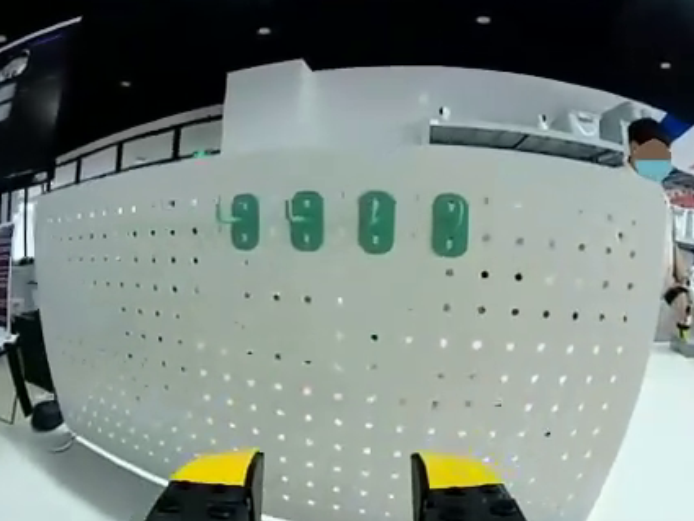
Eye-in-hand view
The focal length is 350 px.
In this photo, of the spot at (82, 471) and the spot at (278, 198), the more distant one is the spot at (82, 471).
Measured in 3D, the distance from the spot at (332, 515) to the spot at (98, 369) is 0.31 m.
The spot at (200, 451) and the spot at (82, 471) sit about 0.22 m from each other.
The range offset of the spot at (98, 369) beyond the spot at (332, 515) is 0.05 m.
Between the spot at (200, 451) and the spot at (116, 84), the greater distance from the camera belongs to the spot at (116, 84).
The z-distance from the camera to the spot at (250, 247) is 0.26 m.
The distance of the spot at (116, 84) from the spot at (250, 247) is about 3.78 m.
